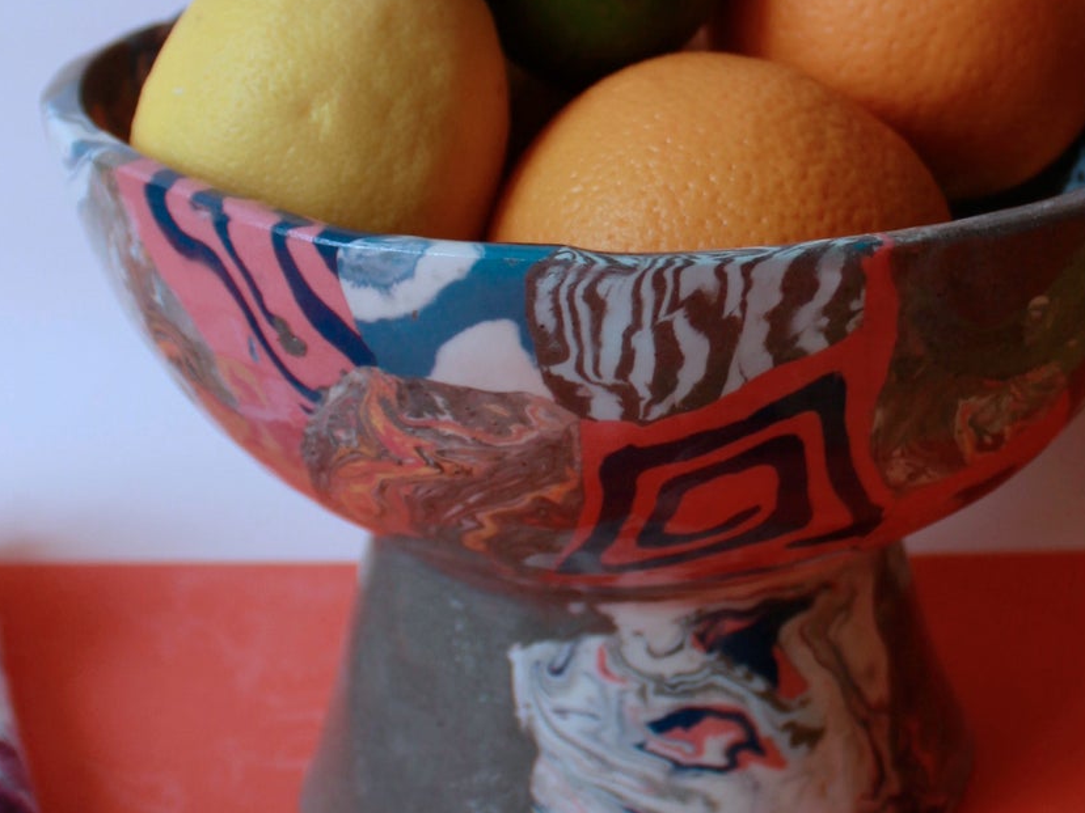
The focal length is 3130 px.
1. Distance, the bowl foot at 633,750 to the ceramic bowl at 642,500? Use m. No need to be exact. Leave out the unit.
0.07
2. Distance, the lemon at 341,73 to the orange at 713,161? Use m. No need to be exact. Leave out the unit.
0.07
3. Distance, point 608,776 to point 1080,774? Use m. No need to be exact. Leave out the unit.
0.11
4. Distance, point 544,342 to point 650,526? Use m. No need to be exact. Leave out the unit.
0.04
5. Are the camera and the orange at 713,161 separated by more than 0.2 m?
Yes.
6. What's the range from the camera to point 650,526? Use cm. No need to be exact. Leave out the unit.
51
